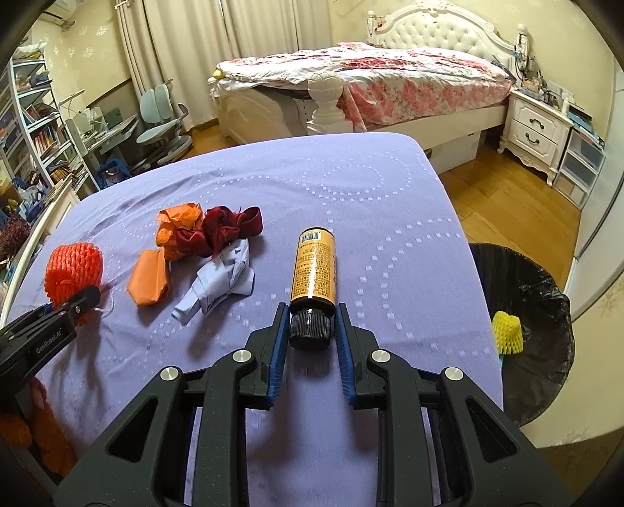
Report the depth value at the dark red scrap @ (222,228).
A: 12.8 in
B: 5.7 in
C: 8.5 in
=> B
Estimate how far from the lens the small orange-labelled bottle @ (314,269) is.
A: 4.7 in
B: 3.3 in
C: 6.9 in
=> A
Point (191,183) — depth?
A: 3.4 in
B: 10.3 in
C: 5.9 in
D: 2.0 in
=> B
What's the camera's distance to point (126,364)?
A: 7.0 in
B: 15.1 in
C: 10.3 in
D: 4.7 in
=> D
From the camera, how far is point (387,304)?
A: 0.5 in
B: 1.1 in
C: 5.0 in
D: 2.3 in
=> C
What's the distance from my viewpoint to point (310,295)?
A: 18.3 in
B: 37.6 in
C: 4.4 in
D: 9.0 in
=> C
